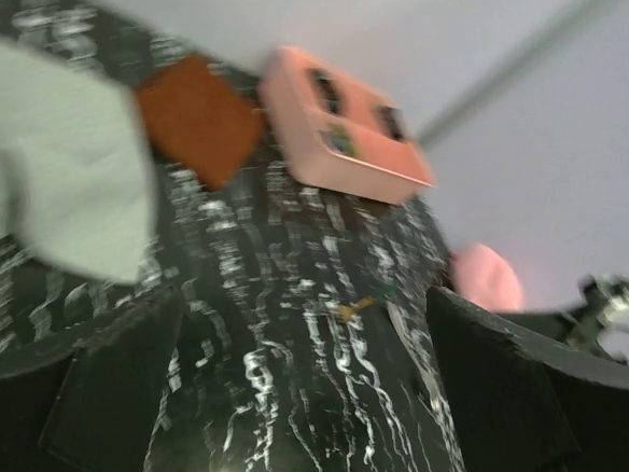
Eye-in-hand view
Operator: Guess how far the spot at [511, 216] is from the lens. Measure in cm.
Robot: About 87.6 centimetres
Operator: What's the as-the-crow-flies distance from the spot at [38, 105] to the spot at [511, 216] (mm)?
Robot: About 831 millimetres
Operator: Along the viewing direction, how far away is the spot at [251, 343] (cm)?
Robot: About 42.7 centimetres
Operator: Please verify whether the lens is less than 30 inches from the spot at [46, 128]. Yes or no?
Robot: Yes
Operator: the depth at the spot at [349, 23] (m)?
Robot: About 0.710 metres
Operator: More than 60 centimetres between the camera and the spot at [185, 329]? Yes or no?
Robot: No
